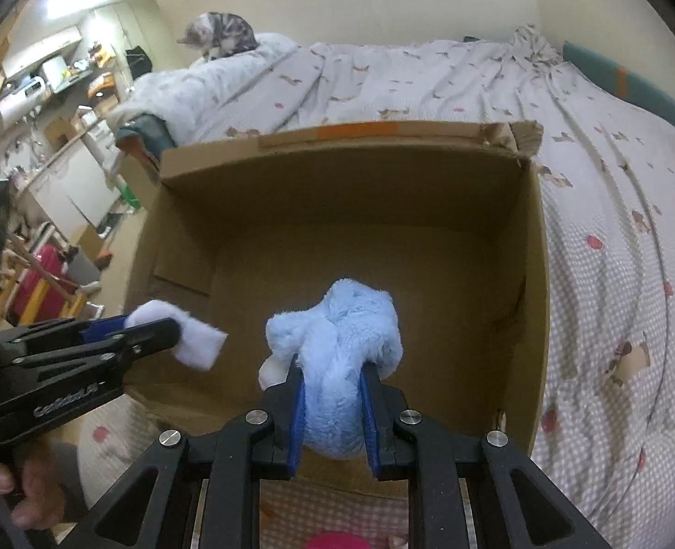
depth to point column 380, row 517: 5.5 inches
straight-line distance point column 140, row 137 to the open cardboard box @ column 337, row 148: 19.9 inches
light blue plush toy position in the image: column 342, row 342
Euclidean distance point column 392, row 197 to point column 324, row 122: 18.3 inches
